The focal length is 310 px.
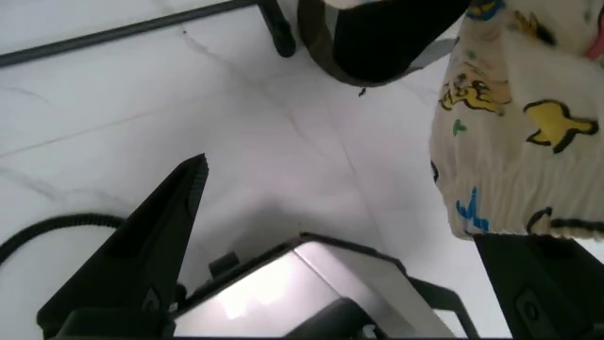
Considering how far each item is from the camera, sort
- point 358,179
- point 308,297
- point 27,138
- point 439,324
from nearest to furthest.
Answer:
point 308,297 < point 439,324 < point 27,138 < point 358,179

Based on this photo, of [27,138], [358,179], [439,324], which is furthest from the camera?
[358,179]

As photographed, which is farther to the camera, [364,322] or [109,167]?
[109,167]

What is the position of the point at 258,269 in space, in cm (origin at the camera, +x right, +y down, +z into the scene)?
(-5.2, 12.1, 38.0)

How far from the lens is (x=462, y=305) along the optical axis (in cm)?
49.7

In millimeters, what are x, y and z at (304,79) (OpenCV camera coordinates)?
(10, -212, 709)

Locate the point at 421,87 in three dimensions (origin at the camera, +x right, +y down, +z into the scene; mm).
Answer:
(319, -222, 805)

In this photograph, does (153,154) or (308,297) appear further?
(153,154)

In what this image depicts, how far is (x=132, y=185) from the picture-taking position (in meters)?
0.576

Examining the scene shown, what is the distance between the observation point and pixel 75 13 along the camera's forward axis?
0.584 m

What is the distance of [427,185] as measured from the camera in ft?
2.542

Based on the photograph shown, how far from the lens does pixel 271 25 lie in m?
0.682

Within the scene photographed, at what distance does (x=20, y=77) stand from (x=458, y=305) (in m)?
0.848

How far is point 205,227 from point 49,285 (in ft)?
0.875

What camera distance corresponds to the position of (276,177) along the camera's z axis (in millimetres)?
664

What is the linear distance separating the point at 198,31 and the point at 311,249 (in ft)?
1.717

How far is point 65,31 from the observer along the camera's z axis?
576 millimetres

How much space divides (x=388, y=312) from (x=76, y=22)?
2.456 feet

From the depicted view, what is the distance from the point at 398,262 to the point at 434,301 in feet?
0.300

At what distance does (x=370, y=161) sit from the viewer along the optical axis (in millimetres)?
736

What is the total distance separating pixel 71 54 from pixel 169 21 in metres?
0.192

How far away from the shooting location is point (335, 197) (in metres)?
0.699

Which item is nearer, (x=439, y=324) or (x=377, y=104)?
(x=439, y=324)
